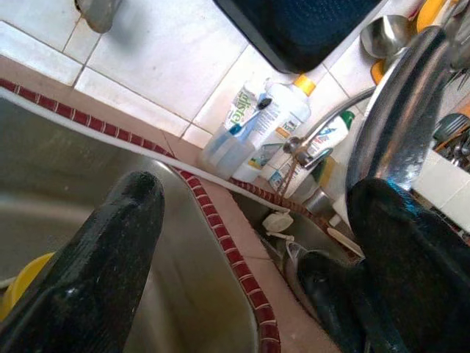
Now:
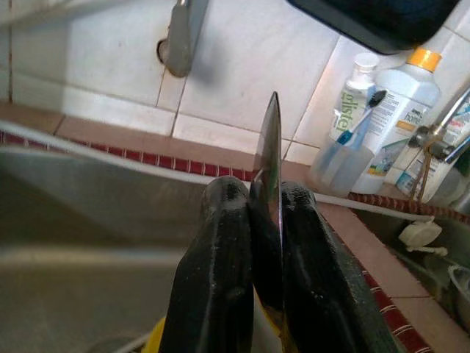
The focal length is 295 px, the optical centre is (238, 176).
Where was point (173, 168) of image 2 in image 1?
[72, 118]
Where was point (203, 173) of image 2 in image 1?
[102, 130]
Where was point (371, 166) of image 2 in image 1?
[252, 159]
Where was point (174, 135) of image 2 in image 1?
[76, 87]
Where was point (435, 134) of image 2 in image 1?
[302, 145]
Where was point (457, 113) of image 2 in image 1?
[320, 133]
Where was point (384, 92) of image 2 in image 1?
[270, 100]
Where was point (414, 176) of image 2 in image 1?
[282, 176]
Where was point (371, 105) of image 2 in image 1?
[259, 108]
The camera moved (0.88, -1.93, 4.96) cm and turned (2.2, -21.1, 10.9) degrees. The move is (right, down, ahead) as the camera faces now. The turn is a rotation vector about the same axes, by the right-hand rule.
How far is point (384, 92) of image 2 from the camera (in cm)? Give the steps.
Match in image 1: (270, 100)
Lens distortion: small
Without the rotation = (270, 100) rotated by (-2.2, 21.1, -10.9) degrees = (372, 88)
Shift in x = 372 - 384 = -12 px
Pixels from centre = 372 - 238 = 134 px
Depth = (focal length * move right - pixels from centre * move ahead) / shift = (295 * 0.88 - 134 * 4.96) / (-12) = (259.6 - 664.64) / (-12) = -405.04 / (-12) = 33.8 cm
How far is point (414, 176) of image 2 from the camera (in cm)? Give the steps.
Match in image 1: (282, 176)
Lens distortion: small
Without the rotation = (282, 176) rotated by (-2.2, 21.1, -10.9) degrees = (405, 167)
Shift in x = 405 - 414 = -9 px, too small to triangulate
Depth by eye ~ 55.2 cm
